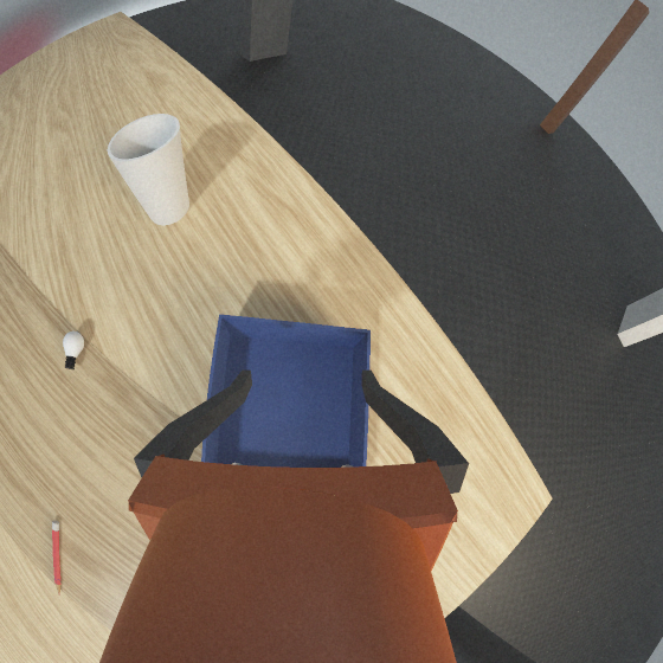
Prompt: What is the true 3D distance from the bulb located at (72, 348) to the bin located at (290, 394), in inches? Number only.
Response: 8.7

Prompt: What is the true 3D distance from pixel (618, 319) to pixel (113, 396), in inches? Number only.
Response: 86.2

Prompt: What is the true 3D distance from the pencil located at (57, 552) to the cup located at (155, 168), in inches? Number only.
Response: 15.5

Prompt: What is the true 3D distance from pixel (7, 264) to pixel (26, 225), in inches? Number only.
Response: 2.5

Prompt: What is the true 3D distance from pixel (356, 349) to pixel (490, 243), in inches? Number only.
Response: 48.5

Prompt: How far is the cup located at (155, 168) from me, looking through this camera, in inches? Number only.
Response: 8.7

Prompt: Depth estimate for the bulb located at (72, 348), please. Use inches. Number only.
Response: 9.0

